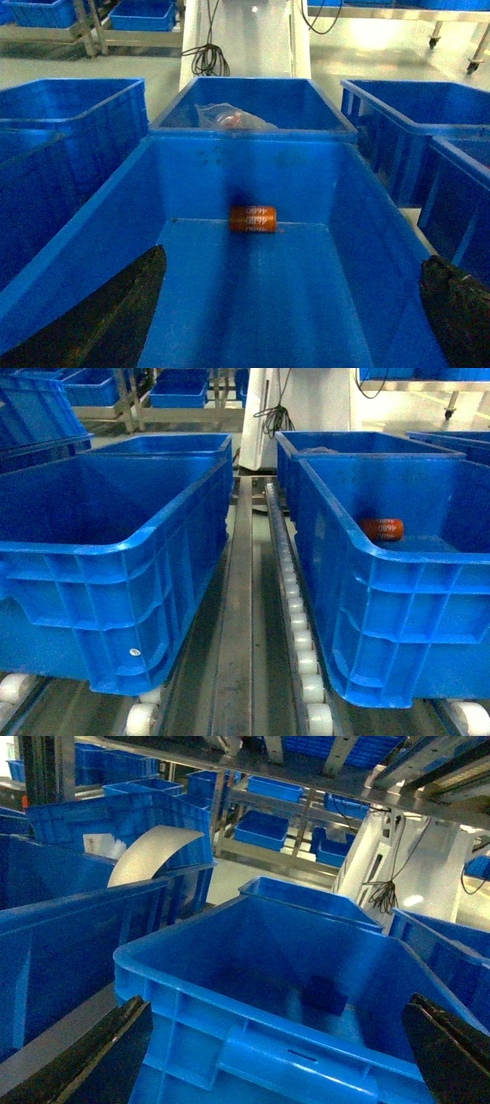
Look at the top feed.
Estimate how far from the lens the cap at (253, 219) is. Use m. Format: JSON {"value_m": 0.506}
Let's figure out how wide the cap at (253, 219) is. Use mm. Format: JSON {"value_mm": 44}
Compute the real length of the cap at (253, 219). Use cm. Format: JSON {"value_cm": 7.9}
